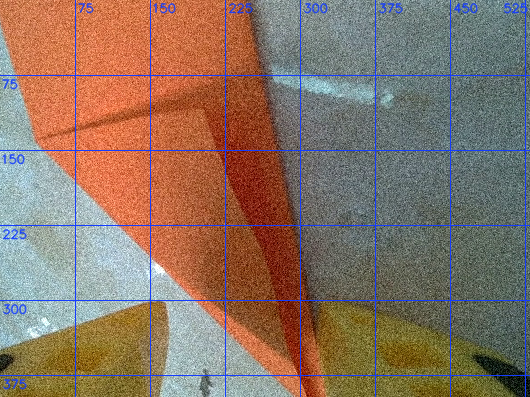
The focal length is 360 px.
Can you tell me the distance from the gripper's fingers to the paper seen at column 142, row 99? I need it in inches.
2.7 inches
